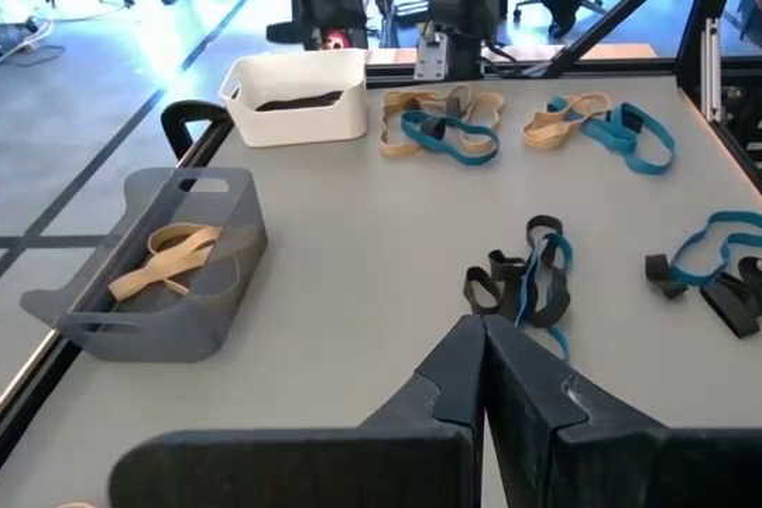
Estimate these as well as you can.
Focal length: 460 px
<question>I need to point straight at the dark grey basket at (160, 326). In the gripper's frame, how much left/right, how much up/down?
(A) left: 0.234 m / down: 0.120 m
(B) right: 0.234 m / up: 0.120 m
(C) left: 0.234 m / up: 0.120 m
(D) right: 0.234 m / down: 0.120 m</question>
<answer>A</answer>
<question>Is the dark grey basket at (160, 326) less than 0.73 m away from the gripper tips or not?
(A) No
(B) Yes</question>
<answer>B</answer>
